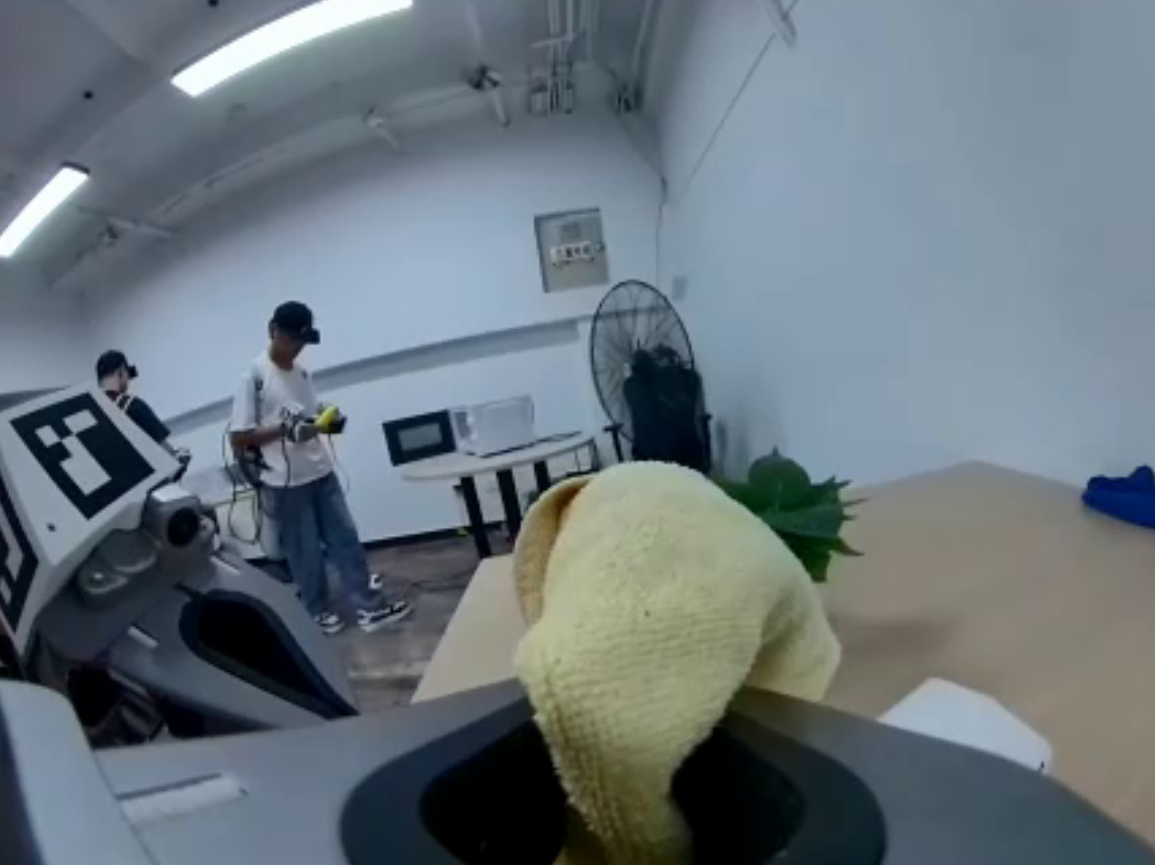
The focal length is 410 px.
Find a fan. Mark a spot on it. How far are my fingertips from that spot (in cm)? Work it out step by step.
Where the fingertips would meet: at (604, 668), depth: about 10.7 cm
Fan: at (676, 418), depth: about 241.3 cm
Forward = object depth - fingertip depth = 241.3 - 10.7 = 230.6 cm
Right of the fingertips: about 28.5 cm
Down from the fingertips: about -39.1 cm
Total distance = sqrt(forward^2 + right^2 + down^2) = sqrt(230.6^2 + 28.5^2 + (-39.1)^2) = 235.6 cm
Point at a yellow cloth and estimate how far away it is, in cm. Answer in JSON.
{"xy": [660, 597], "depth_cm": 7.1}
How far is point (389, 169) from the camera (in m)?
2.359
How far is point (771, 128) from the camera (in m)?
1.186
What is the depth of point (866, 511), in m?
0.604
